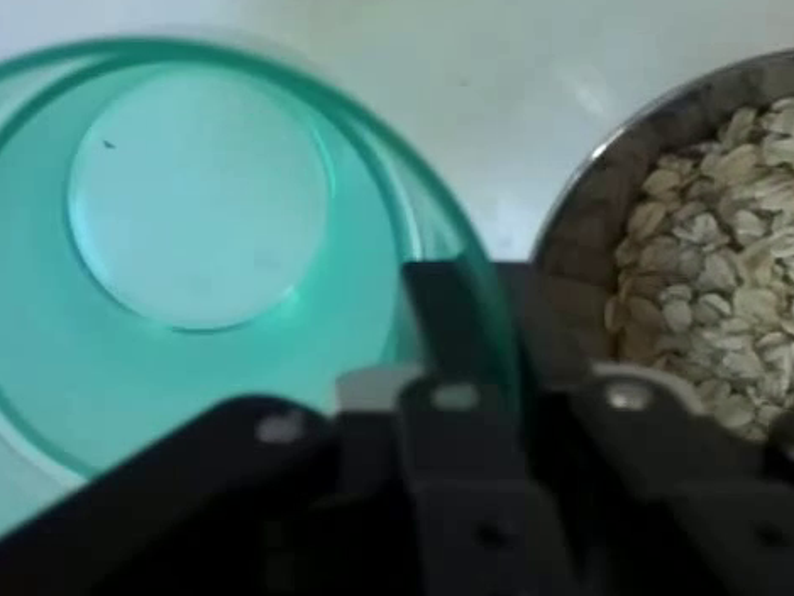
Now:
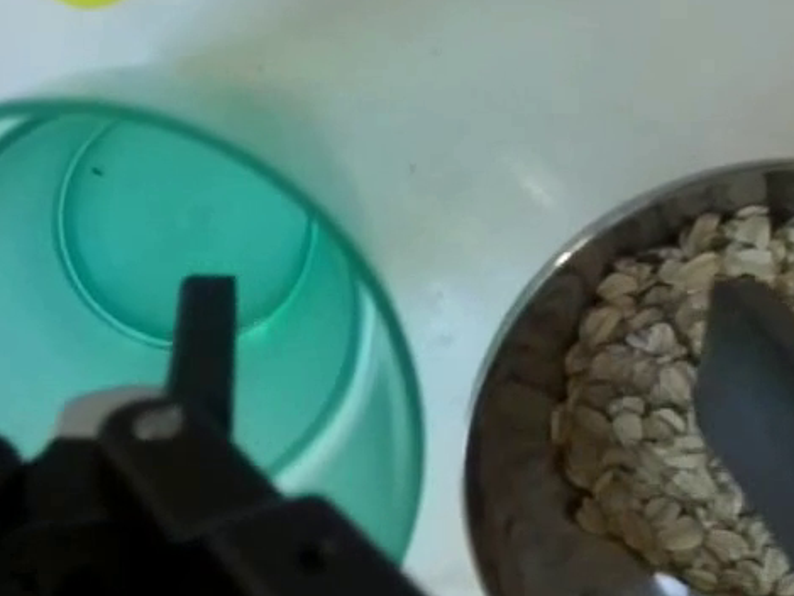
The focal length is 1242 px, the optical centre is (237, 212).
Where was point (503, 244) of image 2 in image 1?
[553, 150]
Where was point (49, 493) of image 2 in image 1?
on the gripper
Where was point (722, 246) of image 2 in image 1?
[759, 138]
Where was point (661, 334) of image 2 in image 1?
[704, 224]
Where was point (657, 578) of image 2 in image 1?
hidden
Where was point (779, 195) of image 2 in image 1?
out of view
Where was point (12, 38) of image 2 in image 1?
out of view
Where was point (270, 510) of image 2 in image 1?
on the gripper
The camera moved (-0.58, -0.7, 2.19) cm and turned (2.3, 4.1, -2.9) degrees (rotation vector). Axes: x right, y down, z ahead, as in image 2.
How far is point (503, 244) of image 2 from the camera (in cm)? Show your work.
Match in image 1: (553, 150)
Lens distortion: small
With the camera's turn undone = (553, 150) rotated by (-2.3, -4.1, 2.9) degrees = (461, 214)
Shift in x = 461 - 503 = -42 px
Pixels from centre = 461 - 237 = 224 px
Depth = (focal length * move right - pixels from centre * move ahead) / shift = (1242 * (-0.58) - 224 * 2.19) / (-42) = (-720.36 - 490.56) / (-42) = -1210.92 / (-42) = 28.8 cm
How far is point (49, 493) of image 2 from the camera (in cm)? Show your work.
Match in image 1: it moves with the camera, so can't triangulate
Depth ≈ 11.9 cm
